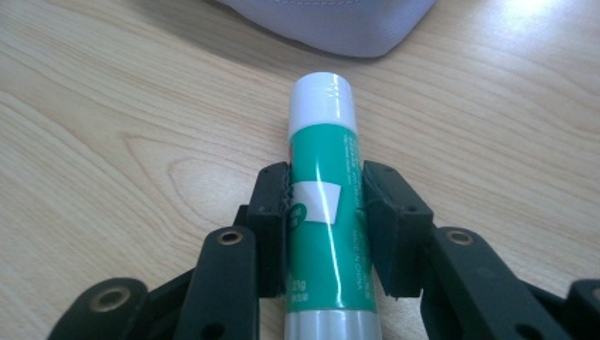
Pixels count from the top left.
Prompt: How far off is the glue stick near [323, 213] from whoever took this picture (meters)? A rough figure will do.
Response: Approximately 0.08 meters

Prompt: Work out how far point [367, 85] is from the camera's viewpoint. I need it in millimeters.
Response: Approximately 147 millimeters

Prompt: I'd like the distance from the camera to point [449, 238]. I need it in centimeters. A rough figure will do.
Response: Approximately 7 centimeters

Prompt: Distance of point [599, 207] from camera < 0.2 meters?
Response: Yes

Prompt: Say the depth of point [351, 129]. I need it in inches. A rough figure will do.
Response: Approximately 4 inches

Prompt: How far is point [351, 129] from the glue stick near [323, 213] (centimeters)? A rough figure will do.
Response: Approximately 3 centimeters

